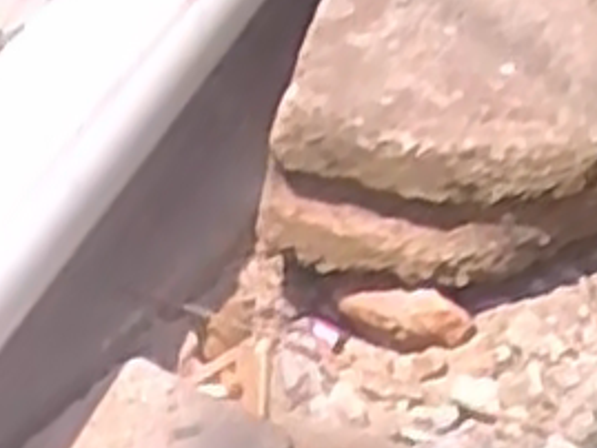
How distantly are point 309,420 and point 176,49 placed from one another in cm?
20.4

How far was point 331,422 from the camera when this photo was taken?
76.9 centimetres

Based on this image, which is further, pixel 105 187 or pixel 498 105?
pixel 498 105

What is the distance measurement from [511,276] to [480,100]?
10.1cm

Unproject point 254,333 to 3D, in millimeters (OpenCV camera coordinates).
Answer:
(-25, 62, 852)

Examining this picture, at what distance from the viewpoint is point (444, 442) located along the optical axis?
0.74 m

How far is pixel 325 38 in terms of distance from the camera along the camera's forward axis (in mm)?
794

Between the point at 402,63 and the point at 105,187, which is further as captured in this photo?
the point at 402,63

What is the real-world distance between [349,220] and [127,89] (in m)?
0.16

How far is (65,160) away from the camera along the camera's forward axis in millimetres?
640

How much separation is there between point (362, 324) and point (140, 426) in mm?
167

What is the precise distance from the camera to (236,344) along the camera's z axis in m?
0.81

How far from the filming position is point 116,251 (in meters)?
0.79

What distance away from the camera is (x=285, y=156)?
75.6 cm

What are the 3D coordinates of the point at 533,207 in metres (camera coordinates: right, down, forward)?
(0.117, -0.009, 0.755)

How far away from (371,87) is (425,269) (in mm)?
100

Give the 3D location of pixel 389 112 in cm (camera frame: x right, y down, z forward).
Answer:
(4.6, -5.6, 75.2)

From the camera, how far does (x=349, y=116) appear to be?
74.3 centimetres

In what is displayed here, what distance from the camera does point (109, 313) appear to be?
0.78 m

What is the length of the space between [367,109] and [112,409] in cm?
19.7

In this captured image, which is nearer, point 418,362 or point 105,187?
point 105,187
